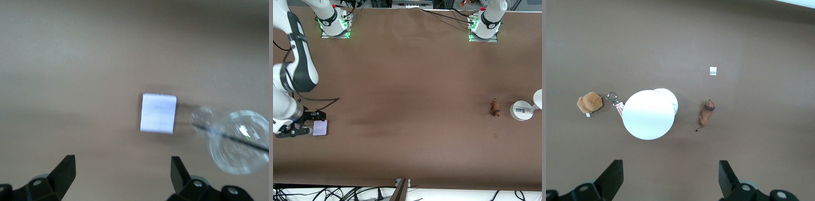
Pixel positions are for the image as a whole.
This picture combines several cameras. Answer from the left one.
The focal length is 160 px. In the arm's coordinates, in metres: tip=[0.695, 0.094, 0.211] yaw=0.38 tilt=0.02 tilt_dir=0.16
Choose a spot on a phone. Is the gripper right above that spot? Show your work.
Phone: at (157, 113)
Spot straight below the gripper: (128, 115)
Gap right in the picture ≈ 0.068 m
Gap up in the picture ≈ 0.007 m
Picture right, in the arm's axes = (cos(yaw), sin(yaw)) = (cos(0.38), sin(0.38)) = (0.929, 0.371)
Picture up, in the arm's axes = (-sin(yaw), cos(yaw)) = (-0.371, 0.929)
Move = gap right × picture right + gap up × picture up = 0.068 × (0.929, 0.371) + 0.007 × (-0.371, 0.929) = (0.061, 0.032) m
Goal = tip + move = (0.695, 0.094) + (0.061, 0.032) = (0.756, 0.126) m
Distance to move = √(0.061² + 0.032²) = 0.069 m
Lined up (within 0.02 m)? 0.069 ≥ 0.02, so no
